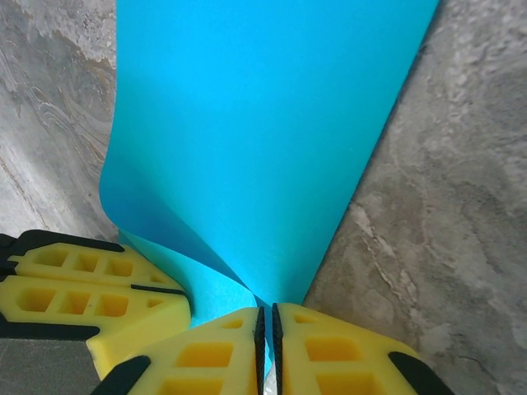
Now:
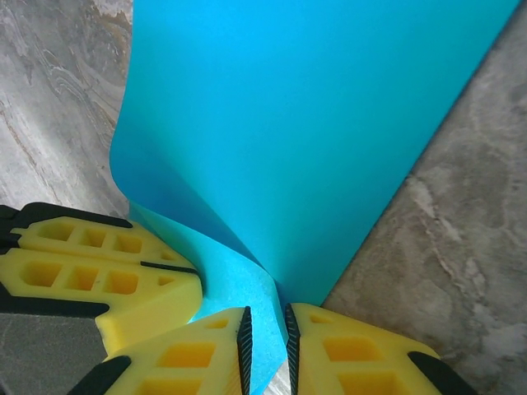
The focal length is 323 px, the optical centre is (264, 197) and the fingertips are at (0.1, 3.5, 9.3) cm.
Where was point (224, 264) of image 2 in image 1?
[209, 285]
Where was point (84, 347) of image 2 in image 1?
[76, 369]
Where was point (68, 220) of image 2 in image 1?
[63, 246]
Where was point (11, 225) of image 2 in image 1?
[8, 253]
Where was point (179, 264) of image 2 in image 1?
[168, 286]
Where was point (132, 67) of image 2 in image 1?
[118, 108]
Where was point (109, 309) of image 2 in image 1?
[100, 332]
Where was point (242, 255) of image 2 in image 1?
[224, 275]
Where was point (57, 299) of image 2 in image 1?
[51, 323]
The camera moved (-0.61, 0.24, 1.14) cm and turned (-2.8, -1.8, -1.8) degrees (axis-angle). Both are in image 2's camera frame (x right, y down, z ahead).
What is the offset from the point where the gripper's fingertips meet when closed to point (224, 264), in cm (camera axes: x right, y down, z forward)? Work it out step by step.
Same point in image 1: (209, 285)
Lens distortion: small
With the camera's turn undone = (209, 285) rotated by (2.8, 1.8, 1.8) degrees = (218, 266)
Disparity in x = 218 - 224 = -6 px, too small to triangulate
Estimated depth ≈ 11.3 cm
Right of the camera = (x - centre x) * depth / focal length = (224 - 264) * 11.3 / 323 = -1.4 cm
Down from the camera = (y - centre y) * depth / focal length = (264 - 197) * 11.3 / 323 = 2.3 cm
From the fingertips = (right, down, depth) - fingertips = (-1.4, 2.3, 11.3) - (0.1, 3.5, 9.3) = (-1.5, -1.2, 2.0) cm
Is that point where the fingertips would close? no
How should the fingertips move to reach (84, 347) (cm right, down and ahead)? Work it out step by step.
Same point in image 1: (76, 369)
Lens distortion: small
With the camera's turn undone = (76, 369) rotated by (2.8, 1.8, 1.8) degrees = (89, 341)
Disparity in y = 341 - 347 = -6 px, too small to triangulate
Estimated depth ≈ 9.3 cm
Right of the camera = (x - centre x) * depth / focal length = (84 - 264) * 9.3 / 323 = -5.2 cm
Down from the camera = (y - centre y) * depth / focal length = (347 - 197) * 9.3 / 323 = 4.3 cm
From the fingertips = (right, down, depth) - fingertips = (-5.2, 4.3, 9.3) - (0.1, 3.5, 9.3) = (-5.3, 0.8, 0.0) cm
Is that point where the fingertips would close? no
